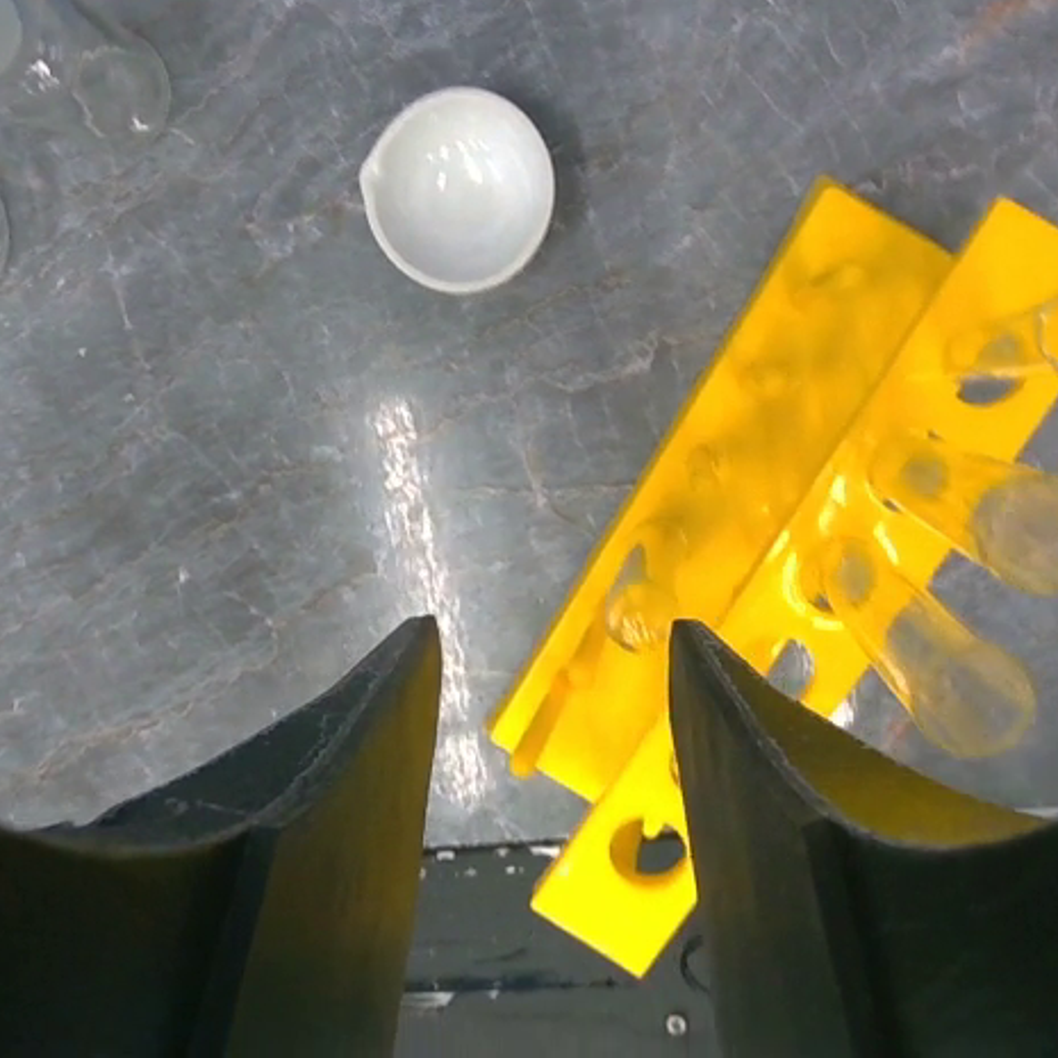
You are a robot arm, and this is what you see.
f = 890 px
- the small white domed dish breadth: 6.5 cm
